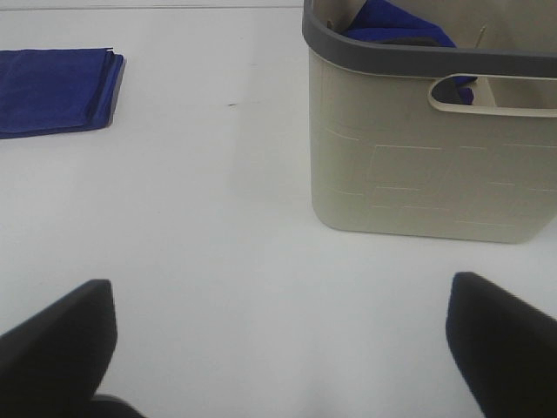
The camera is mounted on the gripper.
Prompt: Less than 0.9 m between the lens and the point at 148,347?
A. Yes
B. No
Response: A. Yes

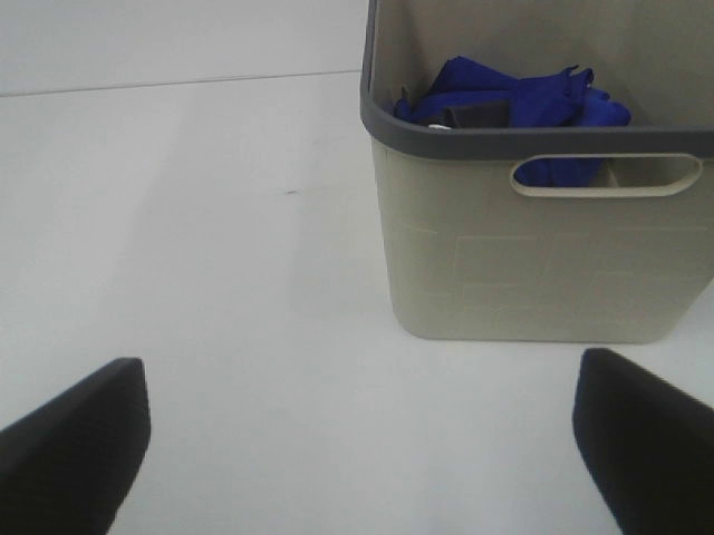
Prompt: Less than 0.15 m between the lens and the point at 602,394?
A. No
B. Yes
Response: B. Yes

